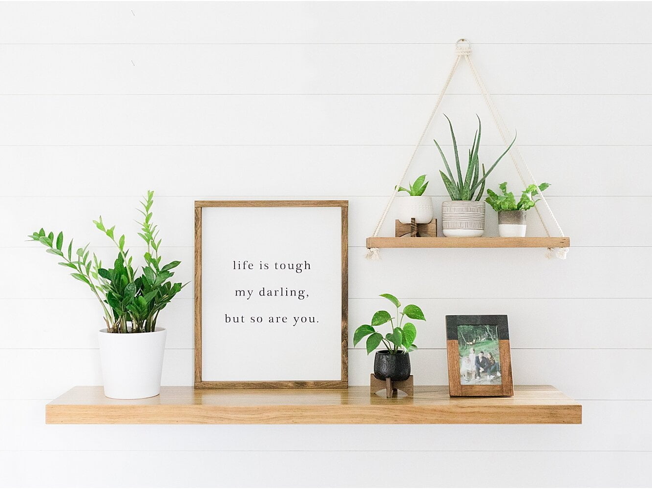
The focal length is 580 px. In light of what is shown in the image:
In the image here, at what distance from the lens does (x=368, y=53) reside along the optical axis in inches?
51.2

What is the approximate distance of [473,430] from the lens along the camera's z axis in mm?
1312

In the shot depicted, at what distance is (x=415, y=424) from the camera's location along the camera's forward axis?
3.80ft

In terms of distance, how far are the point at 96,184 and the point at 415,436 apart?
3.00 ft

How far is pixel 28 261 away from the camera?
1.29 m

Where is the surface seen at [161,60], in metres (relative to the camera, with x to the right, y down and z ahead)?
(-0.37, -0.41, 1.30)

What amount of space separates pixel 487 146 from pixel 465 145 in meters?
0.05

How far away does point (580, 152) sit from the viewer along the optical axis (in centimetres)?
130

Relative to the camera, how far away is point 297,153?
1.30 m

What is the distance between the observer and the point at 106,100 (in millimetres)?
1295

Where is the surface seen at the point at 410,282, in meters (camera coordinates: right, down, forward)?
(0.19, 0.09, 1.31)

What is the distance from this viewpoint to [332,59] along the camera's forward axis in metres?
1.30

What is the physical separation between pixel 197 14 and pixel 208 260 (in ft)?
1.81

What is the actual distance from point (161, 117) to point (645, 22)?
111 centimetres

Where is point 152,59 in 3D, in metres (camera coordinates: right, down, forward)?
(-0.39, -0.41, 1.29)

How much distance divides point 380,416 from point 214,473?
44 centimetres

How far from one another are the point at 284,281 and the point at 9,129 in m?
0.70

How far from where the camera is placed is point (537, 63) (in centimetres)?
130
